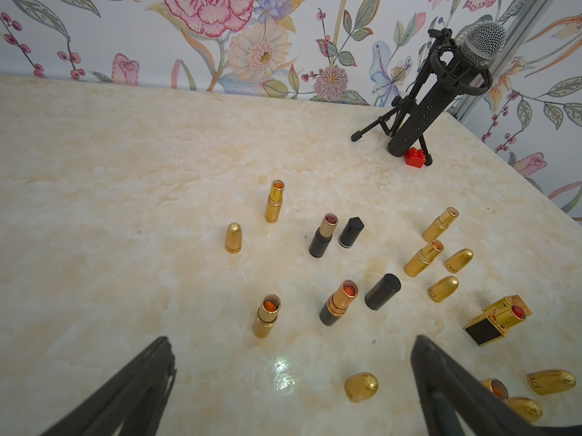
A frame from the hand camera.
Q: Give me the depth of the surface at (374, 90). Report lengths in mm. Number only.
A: 661
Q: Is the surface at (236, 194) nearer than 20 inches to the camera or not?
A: yes
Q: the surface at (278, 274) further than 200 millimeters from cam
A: yes
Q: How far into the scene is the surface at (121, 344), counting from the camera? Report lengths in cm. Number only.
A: 21.6
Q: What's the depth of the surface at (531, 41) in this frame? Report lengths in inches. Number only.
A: 24.0
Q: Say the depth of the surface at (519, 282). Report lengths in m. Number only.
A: 0.364
